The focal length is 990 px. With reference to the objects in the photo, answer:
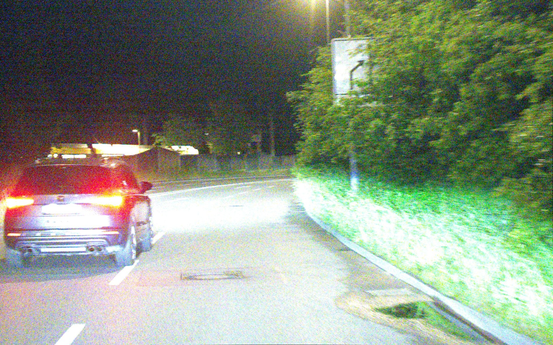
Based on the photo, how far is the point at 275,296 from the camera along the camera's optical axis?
10.9m

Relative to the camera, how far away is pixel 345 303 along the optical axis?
10357 millimetres

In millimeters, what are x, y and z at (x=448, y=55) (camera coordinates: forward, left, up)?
(15754, -2781, 1800)

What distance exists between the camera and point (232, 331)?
8.88m

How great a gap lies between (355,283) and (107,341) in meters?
4.30

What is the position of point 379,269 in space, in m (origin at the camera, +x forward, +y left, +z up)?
(13.41, -1.42, -1.36)

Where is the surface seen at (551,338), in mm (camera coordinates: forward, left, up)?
(7192, -2019, -1232)

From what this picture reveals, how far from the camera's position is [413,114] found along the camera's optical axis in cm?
1699

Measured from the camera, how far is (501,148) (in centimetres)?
1334

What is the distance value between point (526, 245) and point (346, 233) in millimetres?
8243

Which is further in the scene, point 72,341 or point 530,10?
point 530,10

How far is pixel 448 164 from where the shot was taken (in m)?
16.5

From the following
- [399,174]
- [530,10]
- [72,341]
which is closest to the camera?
[72,341]

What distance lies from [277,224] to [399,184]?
6555 mm

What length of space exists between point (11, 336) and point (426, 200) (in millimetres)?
9325

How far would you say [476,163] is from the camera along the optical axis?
15346mm

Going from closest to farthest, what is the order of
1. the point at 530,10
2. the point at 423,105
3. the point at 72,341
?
the point at 72,341
the point at 530,10
the point at 423,105

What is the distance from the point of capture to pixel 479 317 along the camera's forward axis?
8744 mm

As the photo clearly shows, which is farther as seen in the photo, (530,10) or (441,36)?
(441,36)

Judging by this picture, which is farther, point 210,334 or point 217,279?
point 217,279

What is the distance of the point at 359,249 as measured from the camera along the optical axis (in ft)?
53.2

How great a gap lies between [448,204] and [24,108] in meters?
42.2

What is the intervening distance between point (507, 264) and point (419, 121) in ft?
23.5
